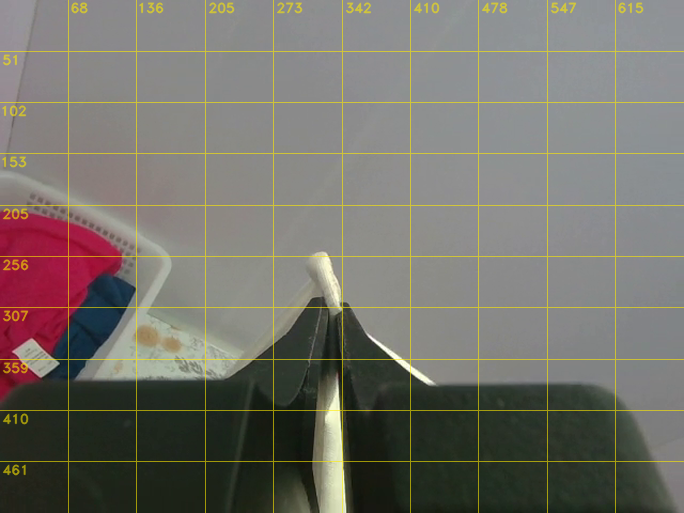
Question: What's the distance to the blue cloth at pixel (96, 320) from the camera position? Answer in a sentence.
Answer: The depth is 546 millimeters.

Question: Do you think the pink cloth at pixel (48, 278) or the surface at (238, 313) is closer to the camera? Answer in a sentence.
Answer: The pink cloth at pixel (48, 278) is nearer the lens.

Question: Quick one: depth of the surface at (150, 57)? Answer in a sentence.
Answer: The surface at (150, 57) sits about 490 millimeters away.

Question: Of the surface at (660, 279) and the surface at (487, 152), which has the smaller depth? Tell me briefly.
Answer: Closer: the surface at (487, 152)

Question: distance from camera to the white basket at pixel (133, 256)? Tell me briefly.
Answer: 627 millimeters.

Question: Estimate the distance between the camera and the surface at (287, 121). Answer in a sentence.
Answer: The surface at (287, 121) sits about 519 millimeters away.

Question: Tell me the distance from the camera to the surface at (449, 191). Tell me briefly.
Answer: Roughly 552 millimeters from the viewpoint.

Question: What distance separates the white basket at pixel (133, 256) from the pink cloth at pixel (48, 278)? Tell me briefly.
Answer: approx 127 millimeters

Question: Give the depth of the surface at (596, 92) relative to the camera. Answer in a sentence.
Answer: It's about 469 millimeters away.

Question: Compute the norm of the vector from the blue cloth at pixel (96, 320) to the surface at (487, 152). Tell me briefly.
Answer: Best guess: 546 millimeters.

